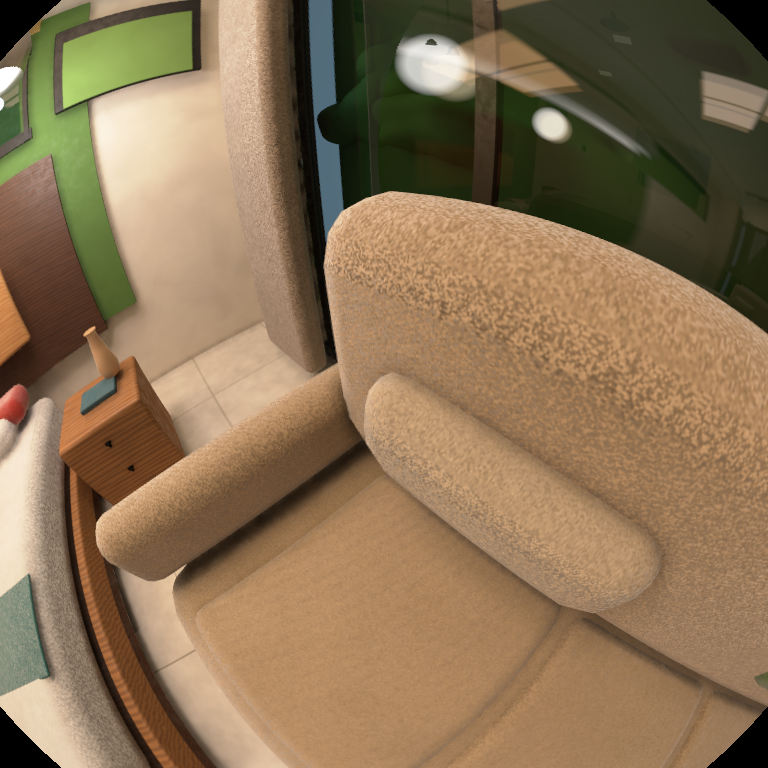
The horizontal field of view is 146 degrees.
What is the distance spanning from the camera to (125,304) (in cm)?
133.9

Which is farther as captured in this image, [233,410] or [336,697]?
[233,410]

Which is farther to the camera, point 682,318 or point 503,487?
point 503,487

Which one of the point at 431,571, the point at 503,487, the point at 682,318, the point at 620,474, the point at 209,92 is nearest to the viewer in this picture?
the point at 682,318

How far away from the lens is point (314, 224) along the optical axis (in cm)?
127.0

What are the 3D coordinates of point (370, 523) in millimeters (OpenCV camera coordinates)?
(-28, 287, 577)

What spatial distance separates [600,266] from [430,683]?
63.3 centimetres

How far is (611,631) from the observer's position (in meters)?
0.342

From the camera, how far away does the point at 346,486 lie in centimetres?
66.5

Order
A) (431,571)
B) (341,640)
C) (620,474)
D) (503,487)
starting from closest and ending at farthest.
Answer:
(620,474)
(503,487)
(341,640)
(431,571)

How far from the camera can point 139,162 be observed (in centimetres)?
98.9

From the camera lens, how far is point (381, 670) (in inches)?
13.91

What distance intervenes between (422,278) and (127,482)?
1.535 meters

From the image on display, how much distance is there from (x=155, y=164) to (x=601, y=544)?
90.32 inches

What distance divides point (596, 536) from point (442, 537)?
0.368 m

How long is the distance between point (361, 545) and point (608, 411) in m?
0.506

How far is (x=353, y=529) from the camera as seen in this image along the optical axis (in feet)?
1.861

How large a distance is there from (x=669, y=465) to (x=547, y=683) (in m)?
0.488

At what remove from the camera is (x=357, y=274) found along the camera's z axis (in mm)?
372

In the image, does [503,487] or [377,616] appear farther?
[377,616]

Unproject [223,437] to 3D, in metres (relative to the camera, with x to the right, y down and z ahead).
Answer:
(-0.313, 0.104, 0.527)

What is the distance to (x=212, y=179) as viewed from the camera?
138.9 centimetres

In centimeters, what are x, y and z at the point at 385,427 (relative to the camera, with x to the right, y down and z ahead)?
(0.2, 5.6, 38.6)
